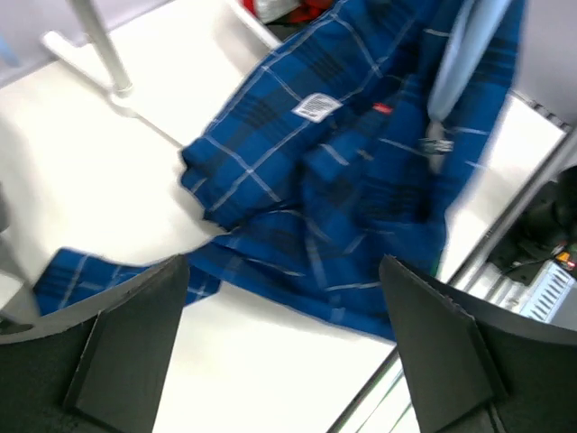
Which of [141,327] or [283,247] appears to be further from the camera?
[283,247]

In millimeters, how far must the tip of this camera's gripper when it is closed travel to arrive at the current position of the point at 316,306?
267

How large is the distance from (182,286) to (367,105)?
41.0 centimetres

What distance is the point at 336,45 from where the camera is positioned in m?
0.46

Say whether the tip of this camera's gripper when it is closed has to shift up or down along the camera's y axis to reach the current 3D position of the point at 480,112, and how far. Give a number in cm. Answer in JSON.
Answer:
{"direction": "up", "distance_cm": 11.2}

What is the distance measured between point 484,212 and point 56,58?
0.76 metres

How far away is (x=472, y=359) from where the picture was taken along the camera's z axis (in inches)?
3.12

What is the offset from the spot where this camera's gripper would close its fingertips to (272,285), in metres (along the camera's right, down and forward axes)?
(-0.018, 0.058, 0.266)

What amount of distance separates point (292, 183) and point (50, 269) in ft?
1.09

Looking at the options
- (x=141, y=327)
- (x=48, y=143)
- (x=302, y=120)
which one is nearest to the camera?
(x=141, y=327)

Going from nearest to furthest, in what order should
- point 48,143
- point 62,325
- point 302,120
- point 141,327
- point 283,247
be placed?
point 62,325, point 141,327, point 283,247, point 302,120, point 48,143

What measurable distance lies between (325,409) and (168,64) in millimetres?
595

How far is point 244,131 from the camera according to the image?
453mm

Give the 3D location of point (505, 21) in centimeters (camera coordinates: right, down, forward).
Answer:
(17.7, -16.3, 28.6)

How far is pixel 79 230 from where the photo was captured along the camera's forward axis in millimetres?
483

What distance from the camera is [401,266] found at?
129 mm

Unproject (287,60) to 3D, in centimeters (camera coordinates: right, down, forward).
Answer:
(-0.4, -21.2, 46.6)

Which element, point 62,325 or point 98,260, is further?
point 98,260

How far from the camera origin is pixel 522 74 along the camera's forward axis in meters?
0.69

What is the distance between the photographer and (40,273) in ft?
1.49

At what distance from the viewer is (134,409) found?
100mm

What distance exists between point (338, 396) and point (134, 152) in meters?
0.45

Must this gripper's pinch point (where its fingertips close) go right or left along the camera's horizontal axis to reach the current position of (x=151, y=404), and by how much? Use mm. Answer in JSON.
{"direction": "left", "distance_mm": 42}

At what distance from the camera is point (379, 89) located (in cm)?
47.2

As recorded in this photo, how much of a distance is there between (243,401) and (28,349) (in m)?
0.41

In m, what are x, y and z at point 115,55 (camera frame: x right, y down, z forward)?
(-0.238, -0.225, 0.475)
